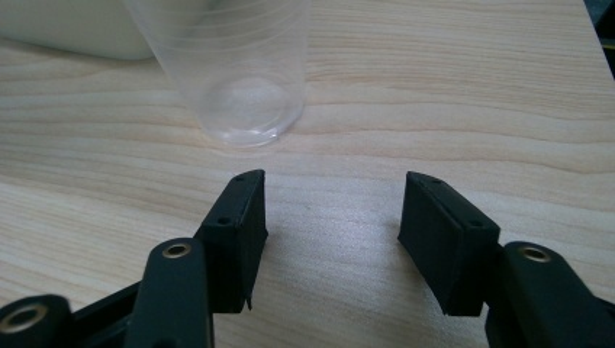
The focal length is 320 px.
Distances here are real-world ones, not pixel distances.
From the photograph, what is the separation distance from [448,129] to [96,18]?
0.169 meters

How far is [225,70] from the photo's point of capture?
0.101 m

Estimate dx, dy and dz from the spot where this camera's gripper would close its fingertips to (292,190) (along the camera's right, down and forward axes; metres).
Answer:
(-0.014, 0.000, 0.009)

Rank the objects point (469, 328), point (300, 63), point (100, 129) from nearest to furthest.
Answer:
point (469, 328)
point (300, 63)
point (100, 129)

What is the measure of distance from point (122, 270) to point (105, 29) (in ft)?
0.386

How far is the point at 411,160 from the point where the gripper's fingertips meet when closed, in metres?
0.038

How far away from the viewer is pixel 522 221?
11.1 cm

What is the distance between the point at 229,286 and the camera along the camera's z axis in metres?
0.070

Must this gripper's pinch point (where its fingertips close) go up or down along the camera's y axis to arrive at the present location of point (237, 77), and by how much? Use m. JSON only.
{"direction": "up", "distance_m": 0.038}

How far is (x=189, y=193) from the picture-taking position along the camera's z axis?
0.404ft

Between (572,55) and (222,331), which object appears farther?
(572,55)

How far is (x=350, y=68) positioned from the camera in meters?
0.157

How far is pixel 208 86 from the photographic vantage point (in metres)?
0.107

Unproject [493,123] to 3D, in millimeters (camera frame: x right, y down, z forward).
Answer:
(80, -21, 135)

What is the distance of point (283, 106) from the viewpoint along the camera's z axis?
0.125m

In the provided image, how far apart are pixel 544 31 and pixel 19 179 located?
0.260 metres

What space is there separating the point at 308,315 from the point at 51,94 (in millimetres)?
165

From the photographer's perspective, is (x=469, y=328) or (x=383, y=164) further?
(x=383, y=164)

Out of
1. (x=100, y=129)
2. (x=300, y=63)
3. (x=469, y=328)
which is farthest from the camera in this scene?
(x=100, y=129)

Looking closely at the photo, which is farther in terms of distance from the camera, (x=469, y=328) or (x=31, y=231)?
(x=31, y=231)

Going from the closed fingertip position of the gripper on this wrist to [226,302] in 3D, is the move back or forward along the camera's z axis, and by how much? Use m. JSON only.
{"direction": "back", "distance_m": 0.041}

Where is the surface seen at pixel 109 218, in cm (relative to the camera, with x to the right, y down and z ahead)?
(-7.5, 1.7, 11.9)

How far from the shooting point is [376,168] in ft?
0.411

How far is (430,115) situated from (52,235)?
15.8 cm

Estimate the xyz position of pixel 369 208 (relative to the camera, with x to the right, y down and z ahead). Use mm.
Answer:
(23, 13, 116)

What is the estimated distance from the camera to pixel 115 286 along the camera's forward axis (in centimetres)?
10.6

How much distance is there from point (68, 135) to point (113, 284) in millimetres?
78
